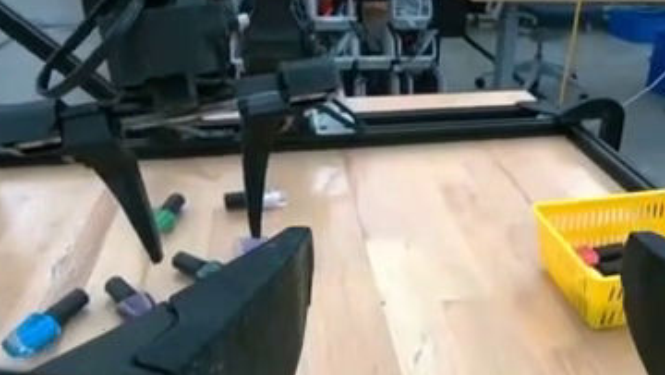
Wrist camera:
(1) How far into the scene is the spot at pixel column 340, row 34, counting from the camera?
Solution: Its depth is about 2325 millimetres.
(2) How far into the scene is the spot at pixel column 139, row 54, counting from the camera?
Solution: Its depth is about 291 millimetres.
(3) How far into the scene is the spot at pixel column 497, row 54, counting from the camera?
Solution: Its depth is about 2712 millimetres.
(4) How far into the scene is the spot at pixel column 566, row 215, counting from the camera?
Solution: Its depth is about 498 millimetres.
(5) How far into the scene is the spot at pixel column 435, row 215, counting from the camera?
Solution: Its depth is about 596 millimetres.
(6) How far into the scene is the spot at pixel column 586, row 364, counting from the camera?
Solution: Its depth is about 410 millimetres.
